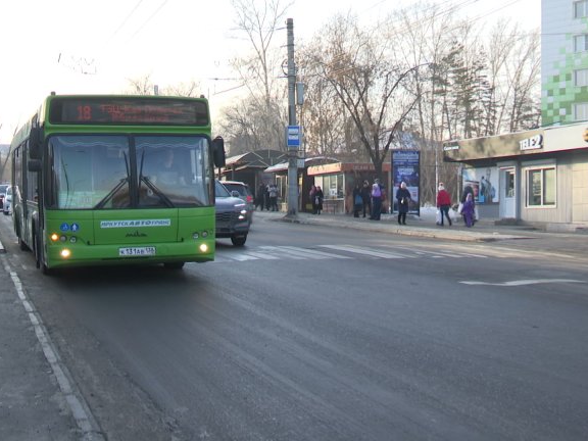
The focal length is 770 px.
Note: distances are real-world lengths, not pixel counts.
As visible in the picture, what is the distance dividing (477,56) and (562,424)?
56708 millimetres

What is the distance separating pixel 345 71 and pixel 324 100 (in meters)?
6.82

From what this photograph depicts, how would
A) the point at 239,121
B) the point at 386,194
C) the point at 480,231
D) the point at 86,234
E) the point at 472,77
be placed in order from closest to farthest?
the point at 86,234 < the point at 480,231 < the point at 386,194 < the point at 472,77 < the point at 239,121

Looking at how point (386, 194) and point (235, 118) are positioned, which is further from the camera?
point (235, 118)

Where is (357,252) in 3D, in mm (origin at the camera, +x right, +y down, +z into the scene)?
(1435, 723, 17232)

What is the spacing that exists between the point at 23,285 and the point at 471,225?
19.7m

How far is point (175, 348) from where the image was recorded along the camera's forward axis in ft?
23.8

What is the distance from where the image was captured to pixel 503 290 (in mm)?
11171

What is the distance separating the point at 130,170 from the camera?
11628 mm

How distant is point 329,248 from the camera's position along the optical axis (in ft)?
60.2

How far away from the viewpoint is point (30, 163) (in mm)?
11664

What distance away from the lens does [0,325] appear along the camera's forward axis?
27.6 ft

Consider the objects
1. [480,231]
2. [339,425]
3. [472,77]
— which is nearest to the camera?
[339,425]

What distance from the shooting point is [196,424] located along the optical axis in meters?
5.04

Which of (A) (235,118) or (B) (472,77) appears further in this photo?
(A) (235,118)

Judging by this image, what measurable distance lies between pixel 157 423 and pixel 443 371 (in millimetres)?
2506

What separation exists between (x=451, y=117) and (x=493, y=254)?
1764 inches

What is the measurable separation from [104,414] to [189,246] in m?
6.71

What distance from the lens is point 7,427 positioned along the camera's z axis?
4.96 metres

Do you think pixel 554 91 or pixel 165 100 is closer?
pixel 165 100

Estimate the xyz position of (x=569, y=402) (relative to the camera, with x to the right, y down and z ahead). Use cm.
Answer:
(197, 130, 546)

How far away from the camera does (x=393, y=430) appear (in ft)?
16.1

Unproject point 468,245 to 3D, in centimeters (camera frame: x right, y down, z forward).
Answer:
(466, 67, 2046)
